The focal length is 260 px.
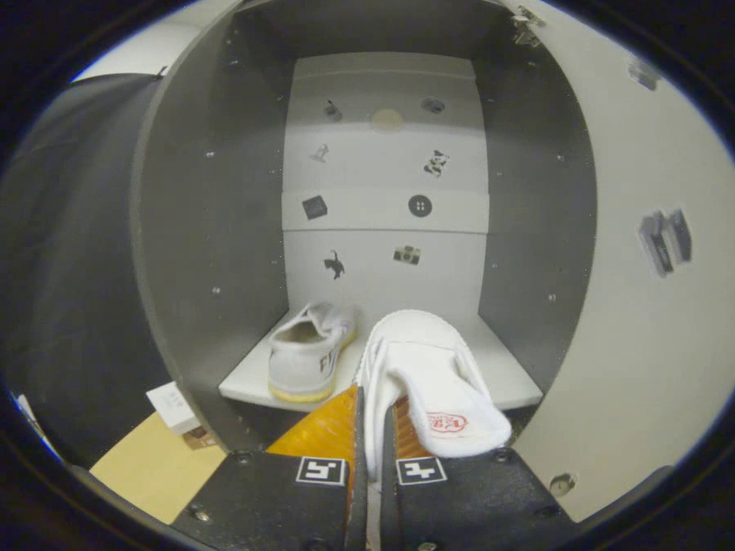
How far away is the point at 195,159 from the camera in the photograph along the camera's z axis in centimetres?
19.5

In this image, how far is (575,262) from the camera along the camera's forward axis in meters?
0.179

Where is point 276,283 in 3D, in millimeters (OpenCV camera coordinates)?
(-146, 14, 408)

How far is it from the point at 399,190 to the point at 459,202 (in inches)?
4.02

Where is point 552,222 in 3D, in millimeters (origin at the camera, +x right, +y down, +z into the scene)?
(190, -64, 217)

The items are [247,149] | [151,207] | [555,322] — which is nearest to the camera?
[151,207]

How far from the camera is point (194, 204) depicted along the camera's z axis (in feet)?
0.687

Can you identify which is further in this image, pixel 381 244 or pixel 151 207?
pixel 381 244

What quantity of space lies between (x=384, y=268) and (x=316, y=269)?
0.115 m

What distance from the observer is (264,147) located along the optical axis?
33.0 centimetres

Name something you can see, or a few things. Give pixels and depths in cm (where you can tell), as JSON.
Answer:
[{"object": "cabinet door", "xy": [654, 296]}, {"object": "small white box", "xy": [172, 406], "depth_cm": 36.3}, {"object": "open shoe cabinet", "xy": [196, 230], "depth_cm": 21.7}, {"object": "white shoe", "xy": [429, 378]}, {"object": "white shelf", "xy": [499, 369], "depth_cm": 25.8}, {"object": "tan floor", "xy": [151, 468]}]

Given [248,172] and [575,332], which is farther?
[248,172]

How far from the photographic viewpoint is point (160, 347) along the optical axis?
0.529 ft

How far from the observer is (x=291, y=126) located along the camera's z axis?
0.386m

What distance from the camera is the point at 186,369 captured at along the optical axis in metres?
0.183

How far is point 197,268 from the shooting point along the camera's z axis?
219mm

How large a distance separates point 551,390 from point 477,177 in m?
0.376

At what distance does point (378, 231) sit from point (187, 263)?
0.293 meters
